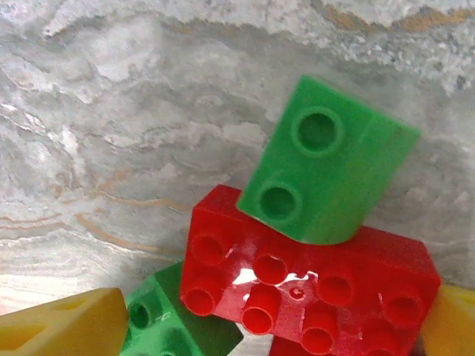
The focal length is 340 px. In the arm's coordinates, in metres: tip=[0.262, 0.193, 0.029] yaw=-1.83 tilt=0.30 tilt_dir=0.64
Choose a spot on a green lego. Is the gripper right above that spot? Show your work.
Green lego: pixel (172, 346)
Spot straight below the gripper: (272, 303)
Offset right in the picture ≈ -0.030 m
Offset up in the picture ≈ -0.015 m
Picture right, in the arm's axes = (cos(yaw), sin(yaw)) = (cos(-1.83), sin(-1.83)) = (-0.256, -0.967)
Picture up, in the arm's axes = (-sin(yaw), cos(yaw)) = (0.967, -0.256)
Move = offset right × picture right + offset up × picture up = -0.030 × (-0.256, -0.967) + (-0.015) × (0.967, -0.256) = (-0.007, 0.033) m
New position = tip + move = (0.262, 0.193) + (-0.007, 0.033) = (0.255, 0.226) m
Distance to move = √((-0.007)² + 0.033²) = 0.034 m
Lined up (within 0.02 m)? 0.034 ≥ 0.02, so no
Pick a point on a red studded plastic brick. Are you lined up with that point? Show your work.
Red studded plastic brick: pixel (352, 299)
Spot straight below the gripper: (272, 303)
Offset right in the picture ≈ 0.021 m
Offset up in the picture ≈ 0.007 m
Picture right, in the arm's axes = (cos(yaw), sin(yaw)) = (cos(-1.83), sin(-1.83)) = (-0.256, -0.967)
Picture up, in the arm's axes = (-sin(yaw), cos(yaw)) = (0.967, -0.256)
Move = offset right × picture right + offset up × picture up = 0.021 × (-0.256, -0.967) + 0.007 × (0.967, -0.256) = (0.001, -0.022) m
New position = tip + move = (0.262, 0.193) + (0.001, -0.022) = (0.263, 0.171) m
Distance to move = √(0.001² + (-0.022)²) = 0.022 m
Lined up (within 0.02 m)? 0.022 ≥ 0.02, so no
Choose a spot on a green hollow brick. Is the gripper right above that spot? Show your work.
Green hollow brick: pixel (333, 153)
Spot straight below the gripper: (272, 303)
Offset right in the picture ≈ 0.016 m
Offset up in the picture ≈ 0.046 m
Picture right, in the arm's axes = (cos(yaw), sin(yaw)) = (cos(-1.83), sin(-1.83)) = (-0.256, -0.967)
Picture up, in the arm's axes = (-sin(yaw), cos(yaw)) = (0.967, -0.256)
Move = offset right × picture right + offset up × picture up = 0.016 × (-0.256, -0.967) + 0.046 × (0.967, -0.256) = (0.040, -0.027) m
New position = tip + move = (0.262, 0.193) + (0.040, -0.027) = (0.302, 0.166) m
Distance to move = √(0.040² + (-0.027)²) = 0.048 m
Lined up (within 0.02 m)? 0.048 ≥ 0.02, so no
